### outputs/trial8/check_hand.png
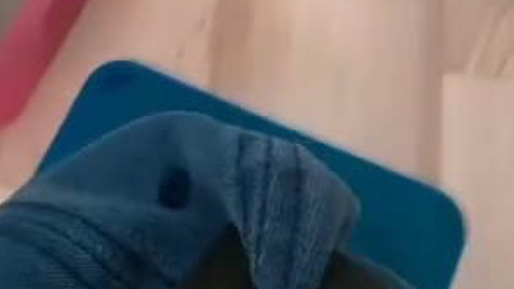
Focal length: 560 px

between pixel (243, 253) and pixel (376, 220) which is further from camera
pixel (376, 220)
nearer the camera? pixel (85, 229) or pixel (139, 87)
pixel (85, 229)
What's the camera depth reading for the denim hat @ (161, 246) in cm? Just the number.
10.9
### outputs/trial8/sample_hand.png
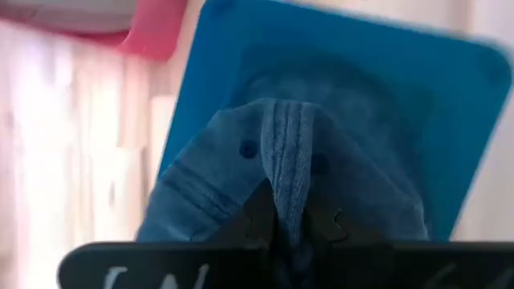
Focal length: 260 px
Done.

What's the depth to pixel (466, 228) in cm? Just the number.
21.0
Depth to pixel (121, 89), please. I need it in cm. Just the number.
27.0
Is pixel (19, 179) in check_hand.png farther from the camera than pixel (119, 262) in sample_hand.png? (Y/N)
Y
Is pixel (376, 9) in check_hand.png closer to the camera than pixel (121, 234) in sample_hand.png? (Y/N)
N
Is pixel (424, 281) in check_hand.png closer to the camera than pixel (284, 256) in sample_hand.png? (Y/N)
N
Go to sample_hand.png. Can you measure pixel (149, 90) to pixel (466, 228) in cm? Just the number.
31.1
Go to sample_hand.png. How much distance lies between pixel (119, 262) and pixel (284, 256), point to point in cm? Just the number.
5.4
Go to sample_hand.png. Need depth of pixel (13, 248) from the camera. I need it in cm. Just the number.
30.9
